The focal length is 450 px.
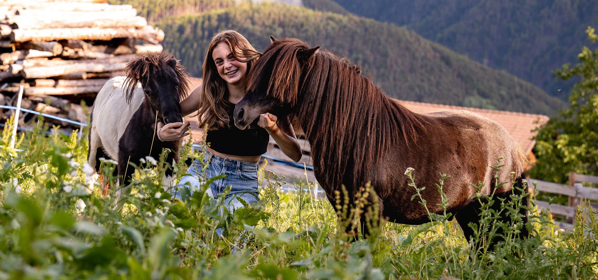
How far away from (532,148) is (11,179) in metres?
28.5

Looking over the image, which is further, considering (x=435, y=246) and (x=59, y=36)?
(x=59, y=36)

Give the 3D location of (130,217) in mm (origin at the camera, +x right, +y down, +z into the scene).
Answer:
(-780, 361, 2076)

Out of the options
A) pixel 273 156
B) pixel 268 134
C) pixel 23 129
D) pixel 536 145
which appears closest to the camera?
pixel 268 134

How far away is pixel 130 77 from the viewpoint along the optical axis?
159 inches

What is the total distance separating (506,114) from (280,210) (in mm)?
26816

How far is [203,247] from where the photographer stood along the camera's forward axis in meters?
2.10

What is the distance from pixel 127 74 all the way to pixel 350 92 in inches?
91.6

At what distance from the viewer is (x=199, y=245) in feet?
6.84

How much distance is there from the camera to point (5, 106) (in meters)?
8.19

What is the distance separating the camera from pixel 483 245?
301 cm

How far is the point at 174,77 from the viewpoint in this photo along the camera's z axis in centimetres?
384

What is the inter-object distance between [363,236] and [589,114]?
24817 mm

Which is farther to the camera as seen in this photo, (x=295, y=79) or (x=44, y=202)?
(x=295, y=79)

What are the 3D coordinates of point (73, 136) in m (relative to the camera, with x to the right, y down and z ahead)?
(-1.98, -0.03, 3.96)

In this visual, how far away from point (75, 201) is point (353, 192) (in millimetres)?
1532

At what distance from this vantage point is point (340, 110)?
2.72 m

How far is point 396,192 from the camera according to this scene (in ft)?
9.10

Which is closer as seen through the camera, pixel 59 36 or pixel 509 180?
pixel 509 180

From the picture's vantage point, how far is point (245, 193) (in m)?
3.50

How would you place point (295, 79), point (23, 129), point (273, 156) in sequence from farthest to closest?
point (273, 156)
point (23, 129)
point (295, 79)

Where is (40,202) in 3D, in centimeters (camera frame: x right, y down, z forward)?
(-82, 20, 142)

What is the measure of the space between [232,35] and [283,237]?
2122 millimetres
